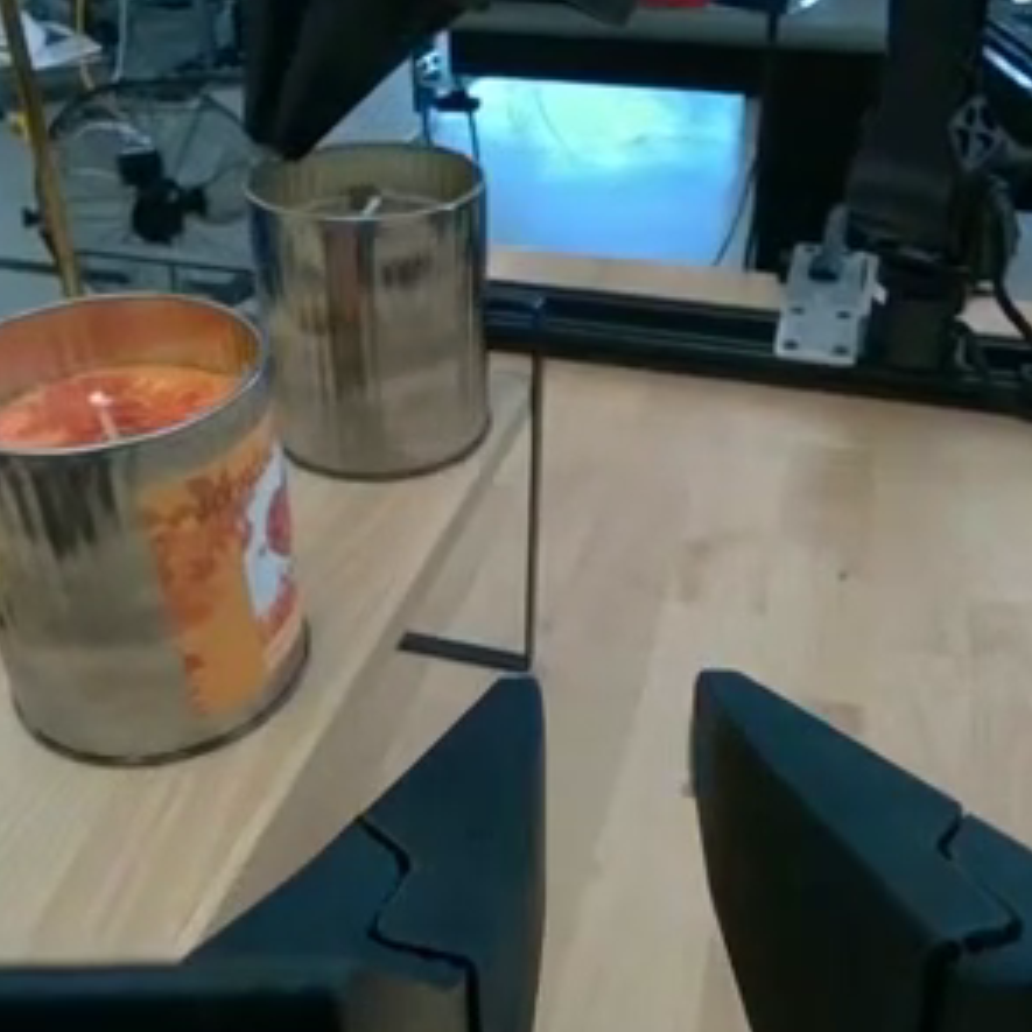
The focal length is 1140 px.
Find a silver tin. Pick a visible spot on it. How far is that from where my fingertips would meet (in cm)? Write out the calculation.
Where the fingertips would meet: at (608, 714), depth ≈ 11.0 cm
Silver tin: at (131, 526), depth ≈ 23.3 cm
Forward = object depth - fingertip depth = 23.3 - 11.0 = 12.3 cm
Right of the fingertips ≈ -8.7 cm
Down from the fingertips ≈ -1.7 cm
Straight-line distance = sqrt(forward^2 + right^2 + down^2) = sqrt(12.3^2 + (-8.7)^2 + (-1.7)^2) = 15.2 cm
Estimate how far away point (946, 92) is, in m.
0.607
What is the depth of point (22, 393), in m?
0.262
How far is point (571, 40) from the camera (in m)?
1.009
